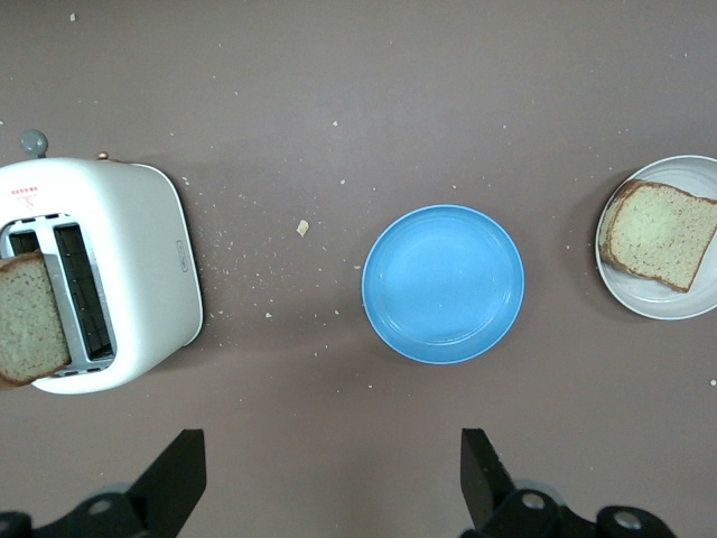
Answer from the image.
> Give me the width of the plate @ 444,279, please. Tell me briefly.
198 millimetres wide.
> Say how far the toaster @ 105,223 is from the slice @ 34,346. Tell me briefly.
About 123 millimetres.
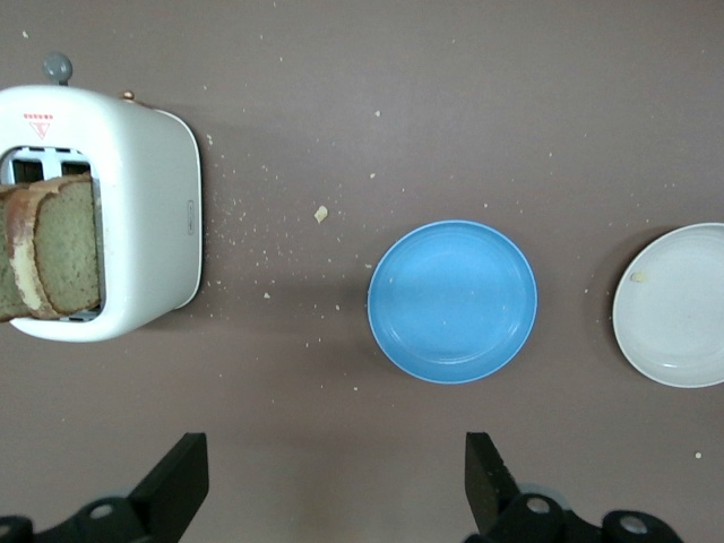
> Give me the width of the blue plate, please. Tell me briefly.
198 millimetres wide.
> Say how far the blue plate @ 450,296 is from the toaster @ 137,149. Tell me briefly.
About 364 millimetres.
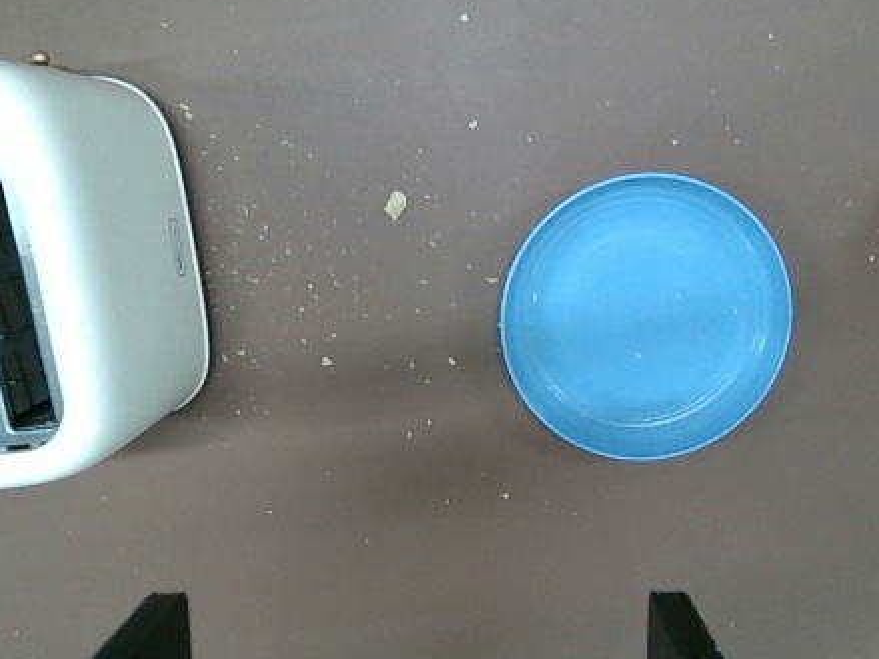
> Say how far the toaster @ 39,171 is from the plate @ 645,305. Tell me briefly.
About 377 millimetres.
